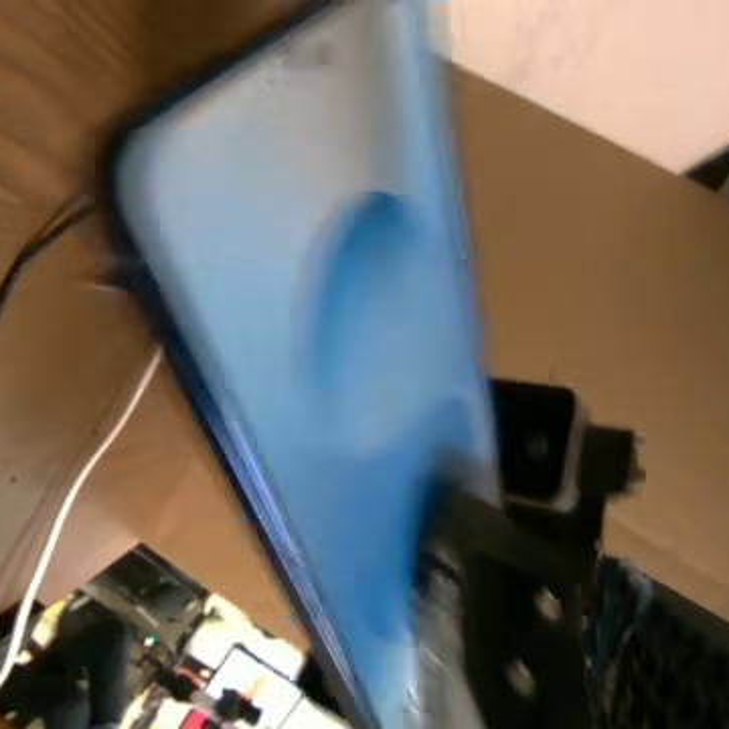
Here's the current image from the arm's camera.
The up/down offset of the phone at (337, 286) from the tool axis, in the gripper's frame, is 1.5 inches up.
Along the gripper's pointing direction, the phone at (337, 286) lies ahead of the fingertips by 1.0 inches.
